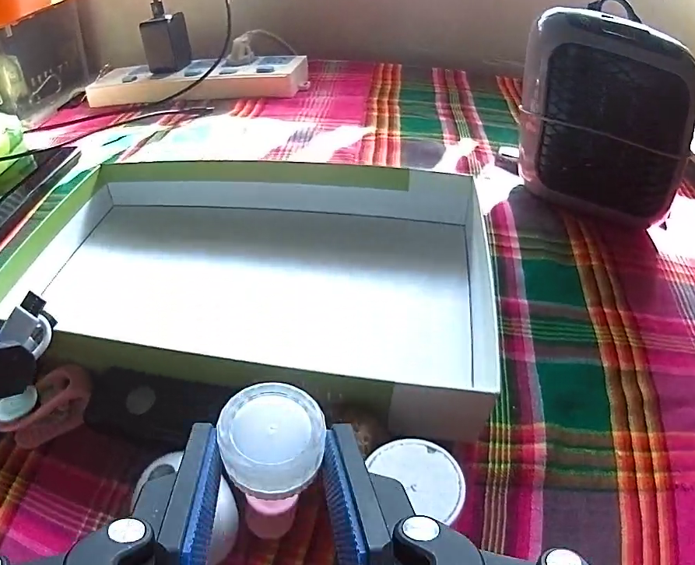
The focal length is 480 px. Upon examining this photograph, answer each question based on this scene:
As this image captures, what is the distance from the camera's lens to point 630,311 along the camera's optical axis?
23.5 cm

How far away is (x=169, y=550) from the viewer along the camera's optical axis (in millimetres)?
67

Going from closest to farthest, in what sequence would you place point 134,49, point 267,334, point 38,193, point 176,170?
point 267,334, point 176,170, point 38,193, point 134,49

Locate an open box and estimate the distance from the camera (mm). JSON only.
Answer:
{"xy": [485, 294], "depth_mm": 203}

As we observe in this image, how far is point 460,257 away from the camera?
259mm

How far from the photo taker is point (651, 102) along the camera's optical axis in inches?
8.95

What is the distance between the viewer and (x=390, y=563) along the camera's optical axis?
7.2 cm

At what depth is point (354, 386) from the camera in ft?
0.538

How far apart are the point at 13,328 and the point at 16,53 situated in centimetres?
54.0

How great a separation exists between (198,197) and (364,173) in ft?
0.352

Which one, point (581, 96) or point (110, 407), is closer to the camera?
point (110, 407)

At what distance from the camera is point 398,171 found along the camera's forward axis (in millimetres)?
266

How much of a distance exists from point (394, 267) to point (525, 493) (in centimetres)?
13.3

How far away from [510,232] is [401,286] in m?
0.090

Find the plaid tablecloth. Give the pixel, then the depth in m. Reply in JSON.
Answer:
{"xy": [659, 341], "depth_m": 0.218}

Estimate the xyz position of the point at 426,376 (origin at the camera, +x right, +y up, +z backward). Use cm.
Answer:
(3.5, -3.9, -20.1)

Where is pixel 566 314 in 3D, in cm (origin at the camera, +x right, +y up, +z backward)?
(11.6, -1.4, -23.2)

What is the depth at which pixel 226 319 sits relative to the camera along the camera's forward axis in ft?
0.740

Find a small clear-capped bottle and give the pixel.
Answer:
(270, 442)

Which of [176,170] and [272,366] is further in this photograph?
[176,170]
